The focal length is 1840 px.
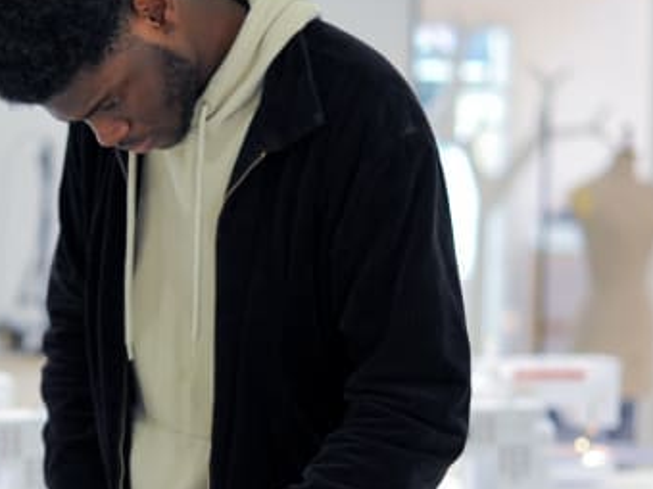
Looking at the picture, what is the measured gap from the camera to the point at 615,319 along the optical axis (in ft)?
20.9

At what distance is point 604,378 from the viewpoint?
453 centimetres

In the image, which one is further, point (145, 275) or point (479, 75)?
point (479, 75)

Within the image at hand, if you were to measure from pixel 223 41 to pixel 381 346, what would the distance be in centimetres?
30

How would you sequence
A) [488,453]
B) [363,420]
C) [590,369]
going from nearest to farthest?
1. [363,420]
2. [488,453]
3. [590,369]

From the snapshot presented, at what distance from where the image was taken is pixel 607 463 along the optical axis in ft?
15.0

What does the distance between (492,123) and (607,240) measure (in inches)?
61.8

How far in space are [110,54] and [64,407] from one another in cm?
50

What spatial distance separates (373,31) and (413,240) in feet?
16.4

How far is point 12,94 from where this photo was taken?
1.42 m

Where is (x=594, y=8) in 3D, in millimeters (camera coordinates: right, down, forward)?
(1123, -996, 7879)

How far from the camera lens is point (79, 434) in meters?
1.82

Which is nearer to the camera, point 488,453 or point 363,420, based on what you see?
point 363,420

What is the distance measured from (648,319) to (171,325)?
4881 millimetres

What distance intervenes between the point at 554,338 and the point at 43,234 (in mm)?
2384

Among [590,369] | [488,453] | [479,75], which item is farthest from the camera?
[479,75]

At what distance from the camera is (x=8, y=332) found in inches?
237

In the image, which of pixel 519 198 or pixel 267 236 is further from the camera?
pixel 519 198

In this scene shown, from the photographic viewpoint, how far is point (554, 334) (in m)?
7.56

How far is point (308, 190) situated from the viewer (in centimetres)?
155

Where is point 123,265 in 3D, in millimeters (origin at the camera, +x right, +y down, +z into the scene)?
(-187, 20, 1691)

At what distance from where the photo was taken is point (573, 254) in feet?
25.3

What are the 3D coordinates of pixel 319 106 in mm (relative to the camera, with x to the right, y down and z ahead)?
(-6, -116, 1552)
